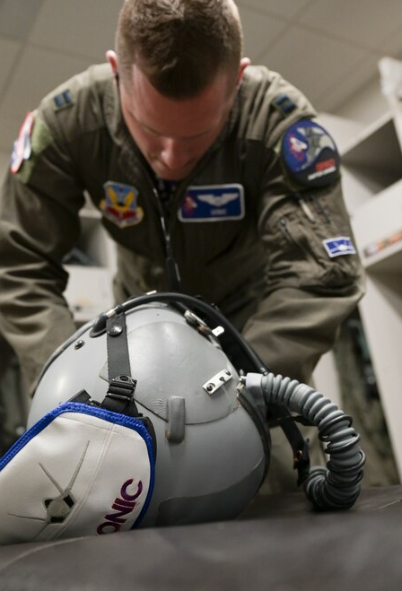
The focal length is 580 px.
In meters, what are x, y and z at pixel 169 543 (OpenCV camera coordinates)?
(-0.02, 0.17, 0.39)

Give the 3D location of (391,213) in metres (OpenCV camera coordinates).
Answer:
(0.68, -0.29, 2.06)

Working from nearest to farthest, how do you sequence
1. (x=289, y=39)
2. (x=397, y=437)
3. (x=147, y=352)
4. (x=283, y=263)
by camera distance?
(x=147, y=352) → (x=283, y=263) → (x=397, y=437) → (x=289, y=39)

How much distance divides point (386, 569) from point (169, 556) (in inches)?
5.1

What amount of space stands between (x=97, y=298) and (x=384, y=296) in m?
1.14

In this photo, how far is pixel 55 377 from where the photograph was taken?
63cm

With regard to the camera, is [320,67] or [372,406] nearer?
[372,406]

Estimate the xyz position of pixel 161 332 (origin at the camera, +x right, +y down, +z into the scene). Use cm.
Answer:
(-4, 4, 63)

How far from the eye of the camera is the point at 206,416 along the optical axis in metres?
0.59

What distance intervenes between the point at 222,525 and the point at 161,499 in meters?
0.13

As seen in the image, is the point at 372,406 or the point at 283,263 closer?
the point at 283,263

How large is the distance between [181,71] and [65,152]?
0.34 m

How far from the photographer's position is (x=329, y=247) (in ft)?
3.01

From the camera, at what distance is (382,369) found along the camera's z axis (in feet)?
6.79

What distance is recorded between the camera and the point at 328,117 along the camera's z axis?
2.39 metres

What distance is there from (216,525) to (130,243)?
773mm

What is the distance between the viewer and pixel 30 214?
1.06 metres

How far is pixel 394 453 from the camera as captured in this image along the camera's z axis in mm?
2165

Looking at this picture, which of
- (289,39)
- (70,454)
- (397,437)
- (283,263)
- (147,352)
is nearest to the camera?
(70,454)

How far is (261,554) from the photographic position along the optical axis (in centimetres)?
36

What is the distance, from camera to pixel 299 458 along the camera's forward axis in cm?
72

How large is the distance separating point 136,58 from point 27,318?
0.46m

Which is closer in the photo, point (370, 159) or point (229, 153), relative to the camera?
point (229, 153)
